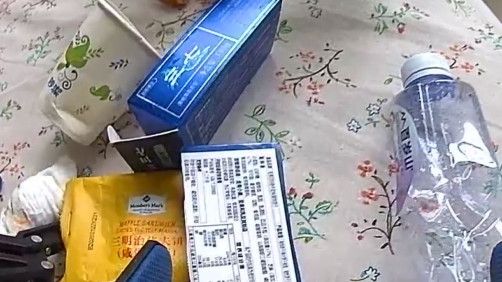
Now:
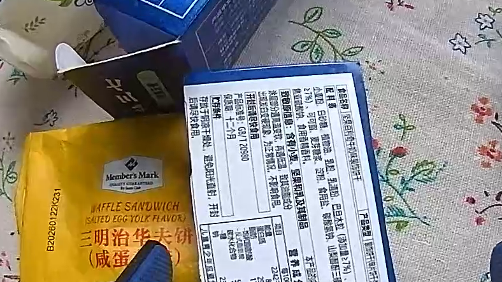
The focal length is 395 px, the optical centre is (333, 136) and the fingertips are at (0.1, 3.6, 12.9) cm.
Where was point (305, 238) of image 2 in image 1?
[245, 236]
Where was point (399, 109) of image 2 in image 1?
[309, 169]
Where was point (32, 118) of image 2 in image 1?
[72, 169]
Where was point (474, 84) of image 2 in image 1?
[361, 152]
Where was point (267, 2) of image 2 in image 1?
[229, 103]
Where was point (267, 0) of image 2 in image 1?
[229, 102]
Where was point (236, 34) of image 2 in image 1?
[209, 124]
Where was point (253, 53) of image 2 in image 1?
[221, 134]
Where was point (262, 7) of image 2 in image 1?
[226, 107]
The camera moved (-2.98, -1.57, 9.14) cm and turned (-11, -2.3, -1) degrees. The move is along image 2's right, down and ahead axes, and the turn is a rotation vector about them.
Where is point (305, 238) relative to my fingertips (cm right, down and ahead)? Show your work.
In image 1: (245, 236)
Lens distortion: too large to triangulate
Estimated depth ≈ 10.7 cm
Right of the camera = (x - centre x) * depth / focal length = (305 - 333) * 10.7 / 395 = -0.8 cm
Down from the camera = (y - centre y) * depth / focal length = (238 - 136) * 10.7 / 395 = 2.8 cm
From the fingertips = (right, down, depth) - fingertips = (-0.8, 2.8, 10.7) - (0.1, 3.6, 12.9) = (-0.9, -0.8, -2.2) cm
Between the fingers? maybe
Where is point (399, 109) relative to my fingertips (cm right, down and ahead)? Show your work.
In image 1: (309, 169)
Lens distortion: small
Without the rotation = (309, 169) rotated by (11, 2.3, 1) degrees = (325, 93)
Shift in x = 325 - 399 = -74 px
Pixels from centre = 325 - 333 = -8 px
Depth = (focal length * move right - pixels from centre * move ahead) / shift = (395 * (-2.98) - (-8) * 9.14) / (-74) = (-1177.1 - (-73.12)) / (-74) = -1103.98 / (-74) = 14.9 cm
Right of the camera = (x - centre x) * depth / focal length = (399 - 333) * 14.9 / 395 = 2.5 cm
Down from the camera = (y - centre y) * depth / focal length = (109 - 136) * 14.9 / 395 = -1.0 cm
From the fingertips = (right, down, depth) - fingertips = (2.5, -1.0, 14.9) - (0.1, 3.6, 12.9) = (2.4, -4.6, 2.0) cm
Between the fingers? no
